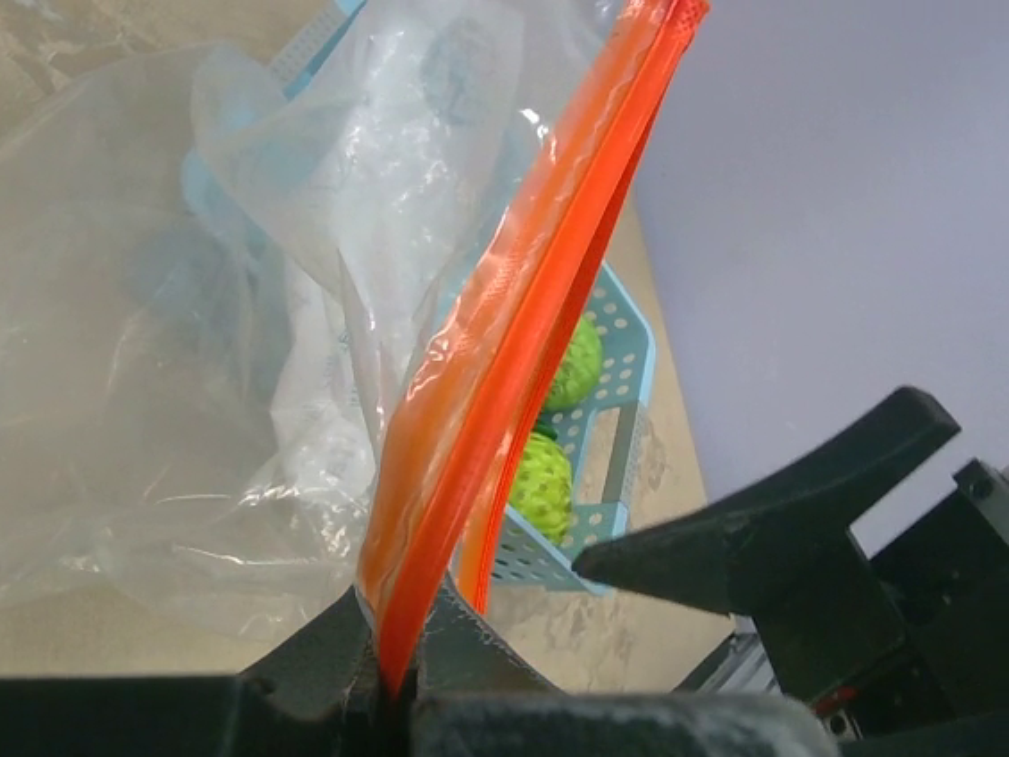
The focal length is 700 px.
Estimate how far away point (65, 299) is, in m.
0.281
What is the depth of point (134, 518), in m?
0.282
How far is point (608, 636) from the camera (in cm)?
52.4
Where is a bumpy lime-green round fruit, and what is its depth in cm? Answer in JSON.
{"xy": [577, 374], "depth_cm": 44.2}
